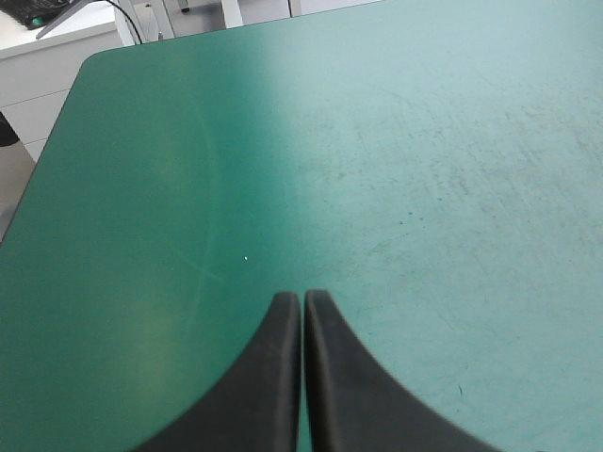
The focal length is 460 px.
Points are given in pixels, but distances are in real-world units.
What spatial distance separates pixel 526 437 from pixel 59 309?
1.068 feet

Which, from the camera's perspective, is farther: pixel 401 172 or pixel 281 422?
pixel 401 172

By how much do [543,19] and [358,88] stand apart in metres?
0.262

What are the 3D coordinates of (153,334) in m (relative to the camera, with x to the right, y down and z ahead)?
(-0.102, 0.094, 0.332)

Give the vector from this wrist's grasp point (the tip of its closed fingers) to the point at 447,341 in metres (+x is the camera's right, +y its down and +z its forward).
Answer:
(0.095, 0.059, 0.184)

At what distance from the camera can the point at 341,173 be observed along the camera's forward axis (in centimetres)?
42.7

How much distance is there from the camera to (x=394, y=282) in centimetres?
34.0

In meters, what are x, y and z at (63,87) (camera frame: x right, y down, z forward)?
(-0.553, -0.274, 1.112)

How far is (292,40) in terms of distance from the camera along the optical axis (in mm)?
617

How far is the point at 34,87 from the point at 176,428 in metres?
1.225

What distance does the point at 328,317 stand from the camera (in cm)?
10.0

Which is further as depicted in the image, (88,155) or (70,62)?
(70,62)

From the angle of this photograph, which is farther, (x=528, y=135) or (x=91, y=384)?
(x=528, y=135)

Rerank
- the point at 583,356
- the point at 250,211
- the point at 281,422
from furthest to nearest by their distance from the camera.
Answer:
1. the point at 250,211
2. the point at 583,356
3. the point at 281,422

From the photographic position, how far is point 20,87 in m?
1.083

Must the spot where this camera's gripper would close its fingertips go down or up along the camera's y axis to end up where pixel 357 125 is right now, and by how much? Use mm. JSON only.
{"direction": "up", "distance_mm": 110}

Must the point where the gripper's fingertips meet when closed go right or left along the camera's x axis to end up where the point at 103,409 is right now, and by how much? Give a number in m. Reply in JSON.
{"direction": "left", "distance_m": 0.125}

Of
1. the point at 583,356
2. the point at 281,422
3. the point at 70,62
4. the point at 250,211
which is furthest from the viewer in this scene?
the point at 70,62

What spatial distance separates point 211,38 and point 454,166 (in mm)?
398

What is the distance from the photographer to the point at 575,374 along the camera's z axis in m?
0.281

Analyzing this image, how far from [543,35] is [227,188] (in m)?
0.417

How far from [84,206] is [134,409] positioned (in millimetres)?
209

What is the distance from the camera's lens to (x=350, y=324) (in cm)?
32.0

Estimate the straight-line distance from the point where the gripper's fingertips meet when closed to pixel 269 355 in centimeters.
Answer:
3.6

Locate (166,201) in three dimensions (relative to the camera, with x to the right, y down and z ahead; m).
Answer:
(-0.120, -0.001, 0.426)

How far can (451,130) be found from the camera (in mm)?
452

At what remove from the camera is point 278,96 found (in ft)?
1.730
